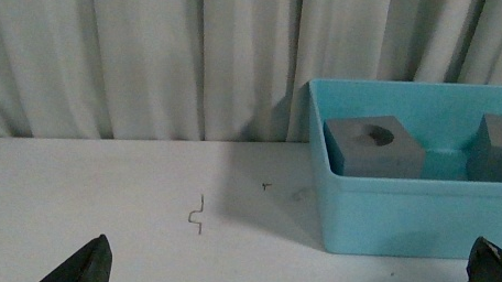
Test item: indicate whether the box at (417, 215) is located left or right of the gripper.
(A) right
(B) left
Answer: (A)
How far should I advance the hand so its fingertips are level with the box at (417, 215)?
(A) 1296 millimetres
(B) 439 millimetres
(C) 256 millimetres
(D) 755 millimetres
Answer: (C)
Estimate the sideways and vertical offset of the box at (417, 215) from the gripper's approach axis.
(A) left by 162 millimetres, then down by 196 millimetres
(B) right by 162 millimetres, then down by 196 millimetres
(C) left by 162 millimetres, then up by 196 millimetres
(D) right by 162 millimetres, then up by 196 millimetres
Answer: (B)
